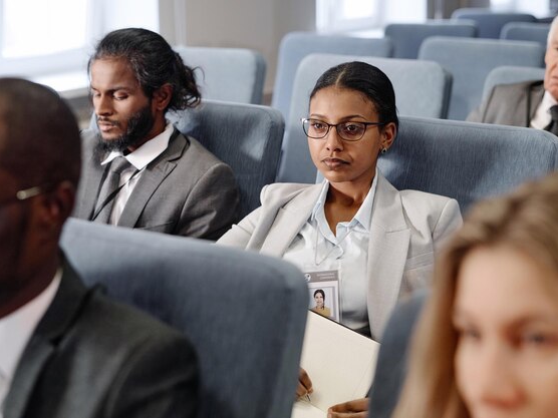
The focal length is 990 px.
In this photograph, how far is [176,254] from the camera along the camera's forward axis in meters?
1.32

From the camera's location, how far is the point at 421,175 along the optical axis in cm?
246

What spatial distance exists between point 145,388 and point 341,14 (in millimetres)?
7229

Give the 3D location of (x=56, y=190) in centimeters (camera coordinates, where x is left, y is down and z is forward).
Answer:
(27, -2, 122)

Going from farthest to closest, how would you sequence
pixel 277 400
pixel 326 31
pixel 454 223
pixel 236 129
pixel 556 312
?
1. pixel 326 31
2. pixel 236 129
3. pixel 454 223
4. pixel 277 400
5. pixel 556 312

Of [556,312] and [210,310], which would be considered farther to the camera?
[210,310]

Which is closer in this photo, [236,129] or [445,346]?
[445,346]

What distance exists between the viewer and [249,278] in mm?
1244

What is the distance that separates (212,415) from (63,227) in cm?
33

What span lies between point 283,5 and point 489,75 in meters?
2.85

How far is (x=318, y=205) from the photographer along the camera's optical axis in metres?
2.34

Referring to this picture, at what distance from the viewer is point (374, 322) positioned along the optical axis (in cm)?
219

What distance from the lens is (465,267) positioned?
1010 millimetres

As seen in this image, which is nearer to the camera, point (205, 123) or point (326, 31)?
point (205, 123)

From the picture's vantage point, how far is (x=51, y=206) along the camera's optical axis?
1219 millimetres

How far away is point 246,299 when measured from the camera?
1240 millimetres

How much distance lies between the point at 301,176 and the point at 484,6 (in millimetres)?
7711

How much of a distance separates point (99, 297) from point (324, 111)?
1.24m

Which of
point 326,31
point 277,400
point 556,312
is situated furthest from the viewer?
point 326,31

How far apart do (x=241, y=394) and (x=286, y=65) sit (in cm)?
312

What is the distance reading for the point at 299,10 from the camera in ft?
21.2

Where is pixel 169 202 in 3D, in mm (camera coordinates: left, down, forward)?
(287, -16, 2581)

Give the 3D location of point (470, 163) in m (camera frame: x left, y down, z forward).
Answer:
(-0.46, -0.11, 2.40)
